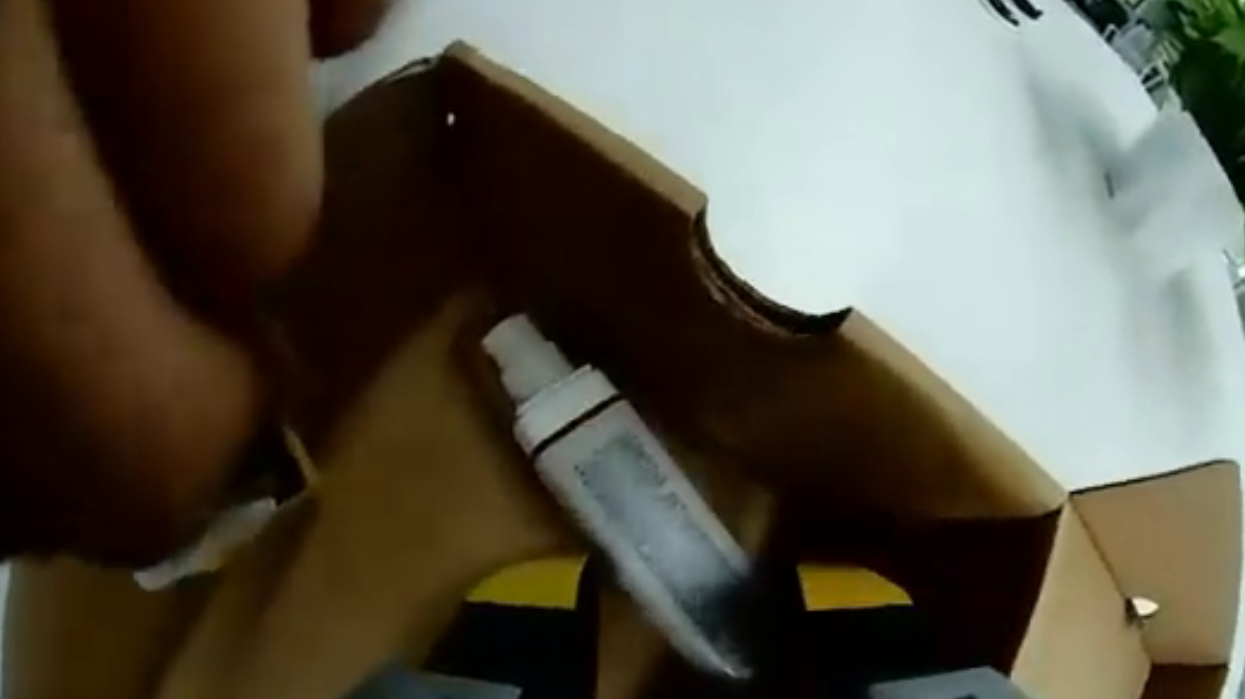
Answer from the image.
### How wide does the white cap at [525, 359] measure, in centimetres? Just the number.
1.4

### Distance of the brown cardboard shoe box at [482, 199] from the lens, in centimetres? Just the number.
10.9

